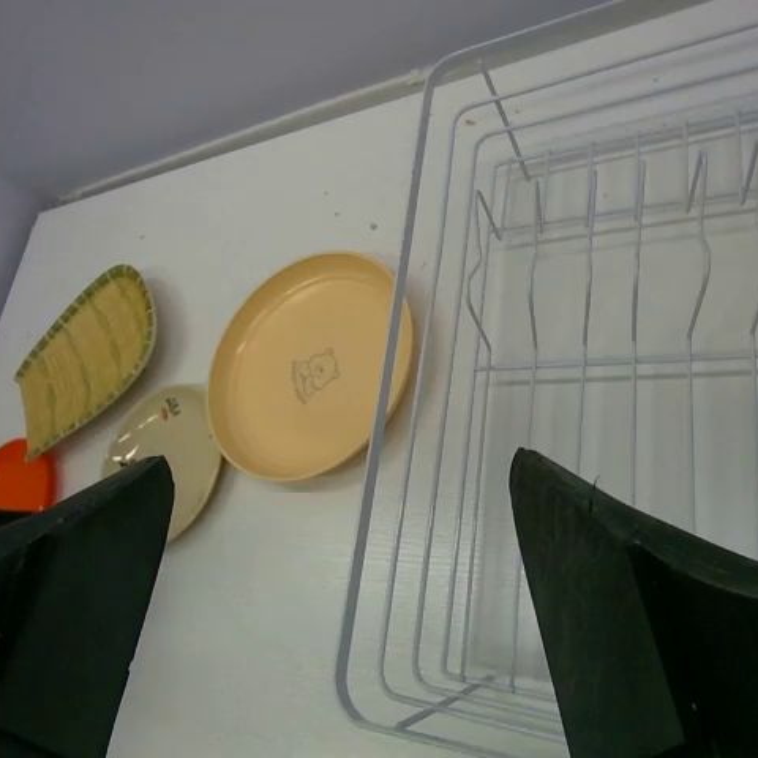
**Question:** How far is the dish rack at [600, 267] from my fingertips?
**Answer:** Approximately 339 mm.

